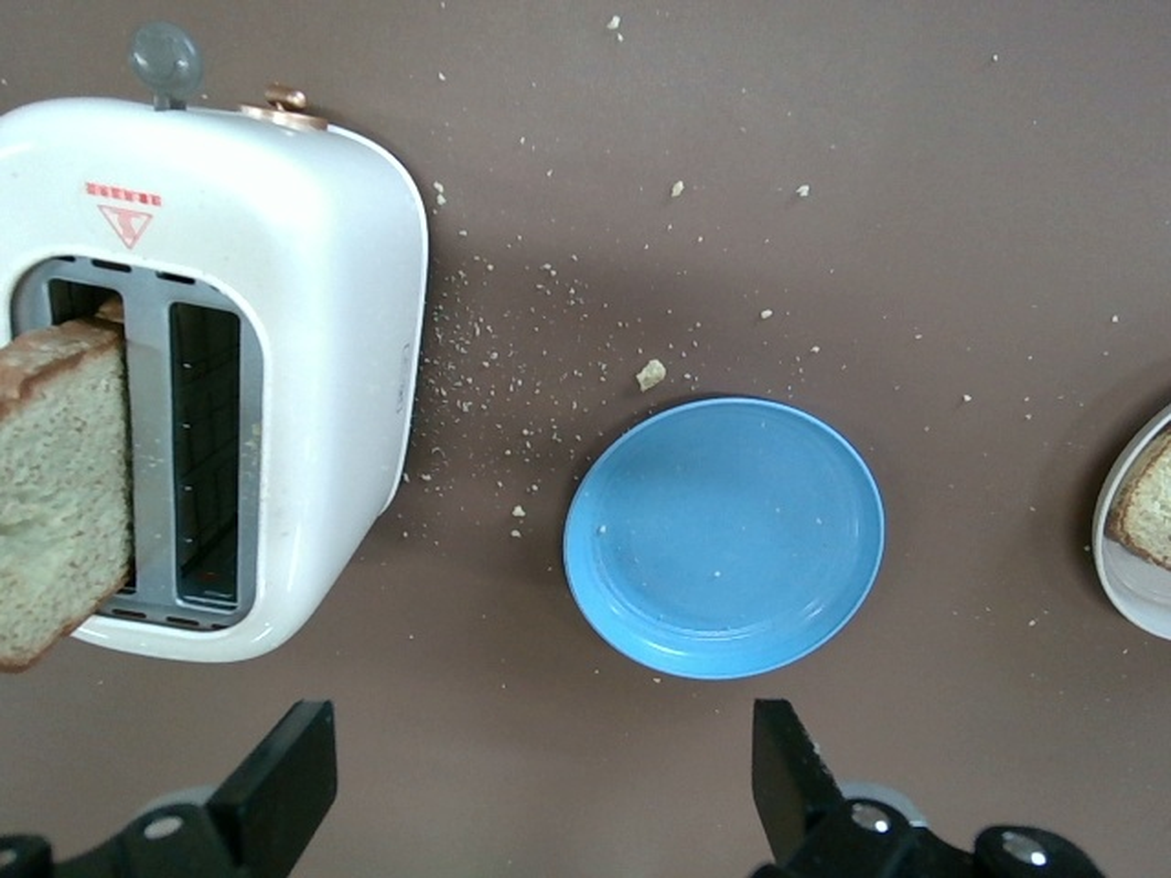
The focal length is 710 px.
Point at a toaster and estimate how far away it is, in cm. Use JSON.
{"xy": [253, 236], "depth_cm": 23.7}
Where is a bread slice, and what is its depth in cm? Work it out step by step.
Pixel: (66, 540)
Edges: (65, 322), (65, 633)
Apparent size = 633 - 322 = 311 px
Physical size ~ 11.3 cm
Depth = focal length * physical size / apparent size = 710 * 11.3 / 311 = 25.8 cm
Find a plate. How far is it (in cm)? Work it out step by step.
Pixel: (725, 529)
Edges: (564, 537), (882, 537)
Apparent size = 882 - 564 = 318 px
Physical size ~ 19.7 cm
Depth = focal length * physical size / apparent size = 710 * 19.7 / 318 = 44.0 cm
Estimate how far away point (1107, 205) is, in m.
0.39
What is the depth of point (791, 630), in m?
0.47
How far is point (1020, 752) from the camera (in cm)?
53.1
